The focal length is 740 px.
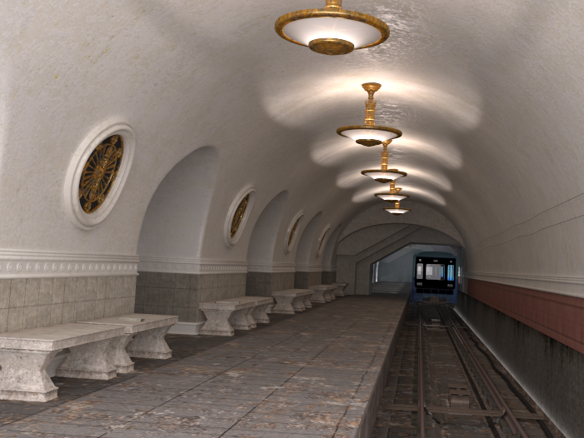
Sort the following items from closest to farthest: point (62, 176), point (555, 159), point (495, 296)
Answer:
point (62, 176) → point (555, 159) → point (495, 296)

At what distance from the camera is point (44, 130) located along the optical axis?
6681 mm

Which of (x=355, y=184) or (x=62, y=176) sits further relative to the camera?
(x=355, y=184)

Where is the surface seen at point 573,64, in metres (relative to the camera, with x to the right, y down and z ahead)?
(2.49, -1.37, 6.37)

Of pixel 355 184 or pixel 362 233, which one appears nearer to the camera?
pixel 355 184

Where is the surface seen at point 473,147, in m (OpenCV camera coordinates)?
(3.28, -1.29, 13.12)

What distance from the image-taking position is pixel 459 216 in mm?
24929

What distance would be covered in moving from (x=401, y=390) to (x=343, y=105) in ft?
17.6

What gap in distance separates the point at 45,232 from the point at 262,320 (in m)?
8.19

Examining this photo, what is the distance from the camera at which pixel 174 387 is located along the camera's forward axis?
711 centimetres

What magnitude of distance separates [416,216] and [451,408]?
18846 mm

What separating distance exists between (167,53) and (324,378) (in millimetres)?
3798

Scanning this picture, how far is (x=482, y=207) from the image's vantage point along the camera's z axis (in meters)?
18.0

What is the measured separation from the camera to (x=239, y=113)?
10533 mm

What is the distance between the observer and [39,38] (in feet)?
19.3

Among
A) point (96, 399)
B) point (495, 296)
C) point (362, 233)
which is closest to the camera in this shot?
point (96, 399)

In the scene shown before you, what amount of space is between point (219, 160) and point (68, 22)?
5498mm

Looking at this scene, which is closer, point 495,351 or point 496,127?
point 496,127

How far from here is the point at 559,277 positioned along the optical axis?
34.2 feet

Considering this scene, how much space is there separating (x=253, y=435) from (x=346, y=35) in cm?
329

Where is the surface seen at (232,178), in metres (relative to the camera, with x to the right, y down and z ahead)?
(-0.99, -0.68, 12.56)

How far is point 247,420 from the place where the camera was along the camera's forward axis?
5750 mm

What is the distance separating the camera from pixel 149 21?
684cm
